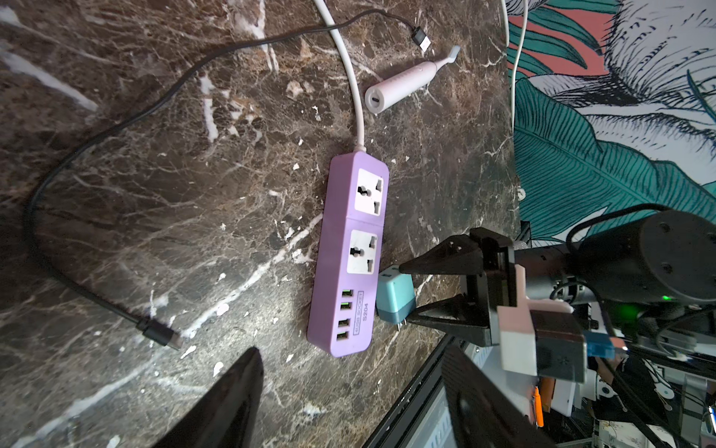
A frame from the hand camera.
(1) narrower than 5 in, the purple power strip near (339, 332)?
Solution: Yes.
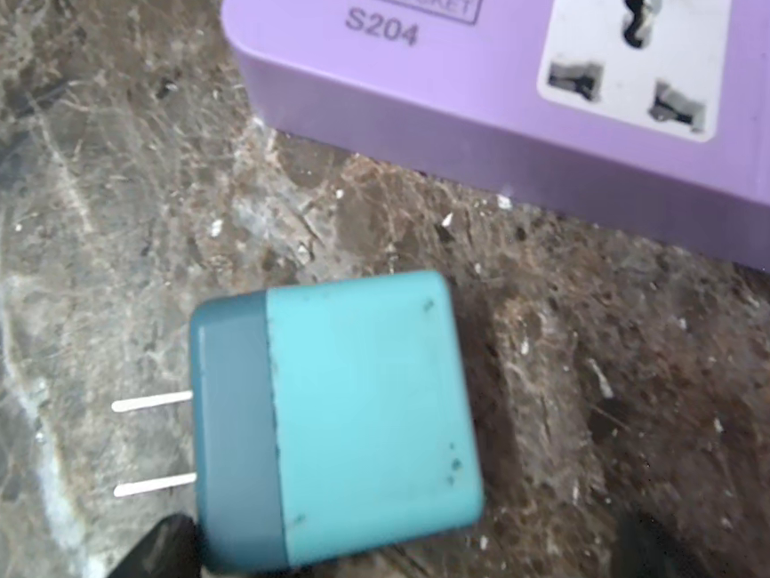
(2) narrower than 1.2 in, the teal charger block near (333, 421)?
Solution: No.
